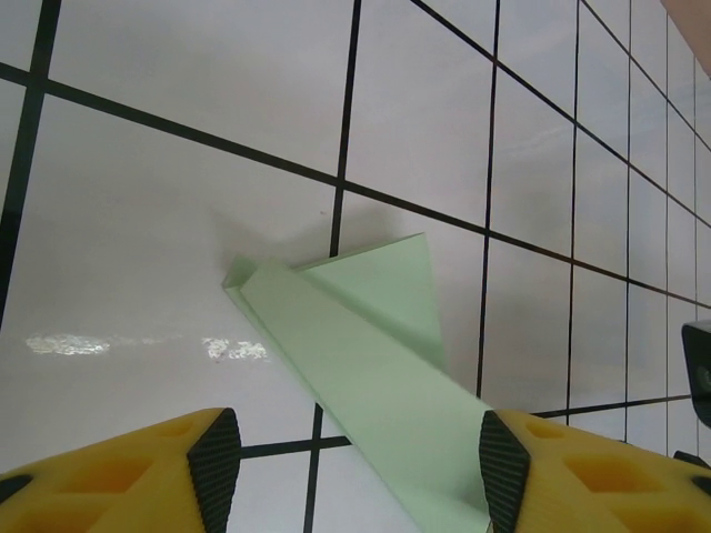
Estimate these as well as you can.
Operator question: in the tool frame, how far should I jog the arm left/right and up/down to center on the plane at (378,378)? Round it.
Go 1 centimetre right and 4 centimetres down.
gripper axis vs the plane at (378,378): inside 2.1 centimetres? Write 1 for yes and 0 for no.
0
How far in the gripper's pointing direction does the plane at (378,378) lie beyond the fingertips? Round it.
Looks like 7 centimetres.
